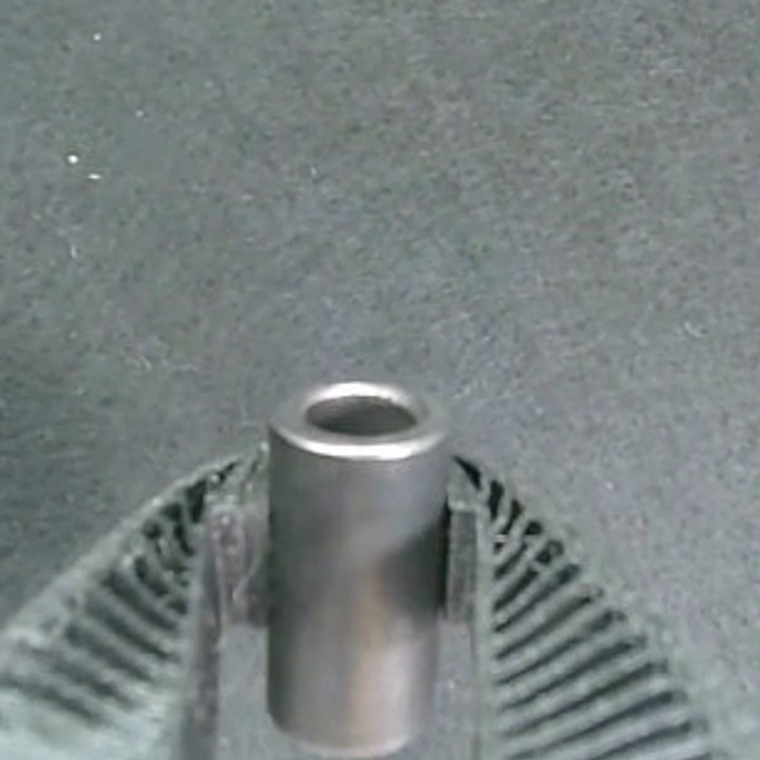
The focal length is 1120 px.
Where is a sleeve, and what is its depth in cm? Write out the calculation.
Position in the image: (355, 600)
Edge pixels: (343, 755), (364, 385)
Size in pixels = sqrt((364 - 343)**2 + (755 - 385)**2) = 371 px
True size ~ 4.0 cm
Distance = focal length * true size / size in pixels = 1120 * 4.0 / 371 = 12.1 cm
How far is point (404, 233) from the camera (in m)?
0.194
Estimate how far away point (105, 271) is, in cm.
18.0
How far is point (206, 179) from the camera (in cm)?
18.6
